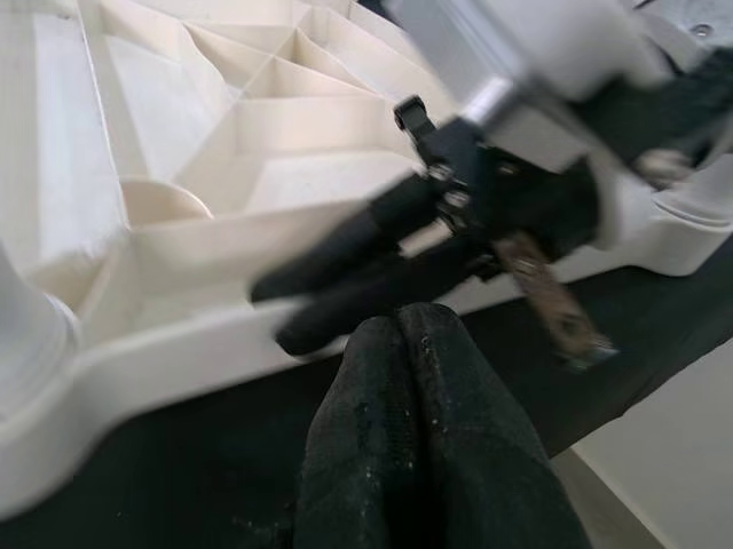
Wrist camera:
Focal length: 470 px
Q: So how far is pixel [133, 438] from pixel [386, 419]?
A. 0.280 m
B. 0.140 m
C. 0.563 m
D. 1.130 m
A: B
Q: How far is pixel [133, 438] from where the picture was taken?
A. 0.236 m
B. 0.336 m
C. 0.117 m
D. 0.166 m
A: D
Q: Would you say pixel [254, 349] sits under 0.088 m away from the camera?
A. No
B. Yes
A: A
